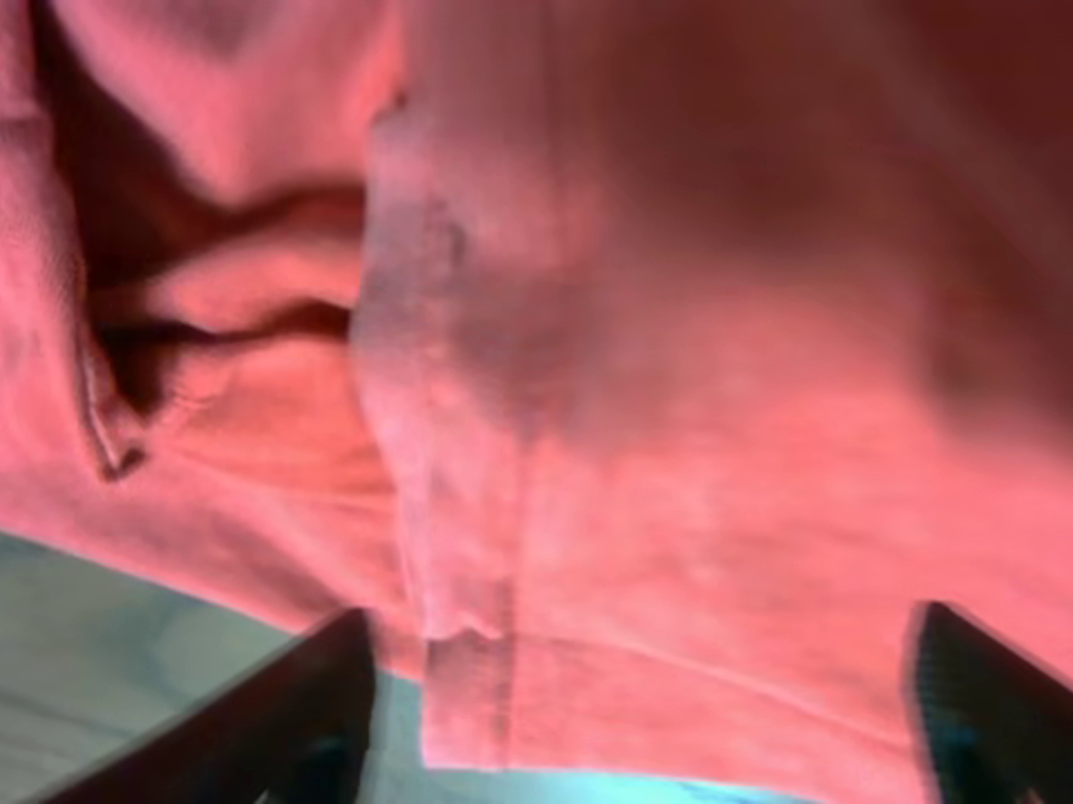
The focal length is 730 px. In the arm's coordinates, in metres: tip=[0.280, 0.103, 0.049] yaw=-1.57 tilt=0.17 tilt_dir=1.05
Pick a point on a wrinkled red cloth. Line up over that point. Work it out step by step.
Wrinkled red cloth: at (633, 336)
Where the gripper would land: (673, 506)
Error right in the image ≈ -0.007 m
Error up in the image ≈ 0.033 m
Image right, in the arm's axes = (cos(yaw), sin(yaw)) = (cos(-1.57), sin(-1.57)) = (0.001, -1.000)
Image up, in the arm's axes = (-sin(yaw), cos(yaw)) = (1.000, 0.001)
Move = error right × image right + error up × image up = -0.007 × (0.001, -1.000) + 0.033 × (1.000, 0.001) = (0.033, 0.007) m
New position = tip + move = (0.280, 0.103) + (0.033, 0.007) = (0.313, 0.110) m
Length of the move = √(0.033² + 0.007²) = 0.034 m
Lined up before moving (within 0.02 m)? 0.034 ≥ 0.02, so no
